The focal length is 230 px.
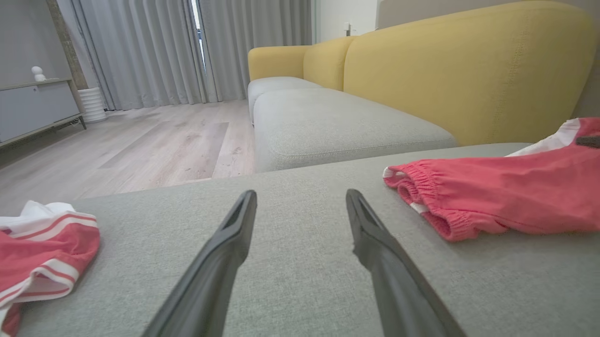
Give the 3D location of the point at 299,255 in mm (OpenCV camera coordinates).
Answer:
(-1, 68, 203)

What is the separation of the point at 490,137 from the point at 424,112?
24.6 centimetres

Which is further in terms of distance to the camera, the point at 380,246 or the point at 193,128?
the point at 193,128

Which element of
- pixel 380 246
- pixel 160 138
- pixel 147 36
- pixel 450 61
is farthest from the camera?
pixel 147 36

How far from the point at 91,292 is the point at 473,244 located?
333 millimetres

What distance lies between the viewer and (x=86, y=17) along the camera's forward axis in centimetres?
262.9

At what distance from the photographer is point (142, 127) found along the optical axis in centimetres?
223.0

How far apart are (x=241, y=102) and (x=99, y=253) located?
3.245 meters

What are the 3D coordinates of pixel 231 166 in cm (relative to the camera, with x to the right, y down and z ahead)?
(-39.8, -7.2, 132.3)

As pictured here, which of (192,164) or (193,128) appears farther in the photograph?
(193,128)

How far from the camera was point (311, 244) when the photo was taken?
0.216 meters

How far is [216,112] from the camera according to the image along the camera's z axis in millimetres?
2671

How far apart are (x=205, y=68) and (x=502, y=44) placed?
3.409m

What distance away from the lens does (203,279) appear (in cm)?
6.2

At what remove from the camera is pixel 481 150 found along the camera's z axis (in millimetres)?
434

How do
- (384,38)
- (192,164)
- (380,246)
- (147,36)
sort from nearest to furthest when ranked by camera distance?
(380,246), (384,38), (192,164), (147,36)

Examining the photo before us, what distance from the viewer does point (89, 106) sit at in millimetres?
2393

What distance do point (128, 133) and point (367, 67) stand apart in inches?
82.15

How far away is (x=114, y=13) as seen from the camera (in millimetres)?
2688

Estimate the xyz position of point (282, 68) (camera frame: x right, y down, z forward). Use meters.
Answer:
(-0.195, -1.229, 2.536)

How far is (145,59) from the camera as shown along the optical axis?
2.958 metres

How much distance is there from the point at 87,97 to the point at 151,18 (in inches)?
51.46

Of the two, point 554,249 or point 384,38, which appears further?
point 384,38
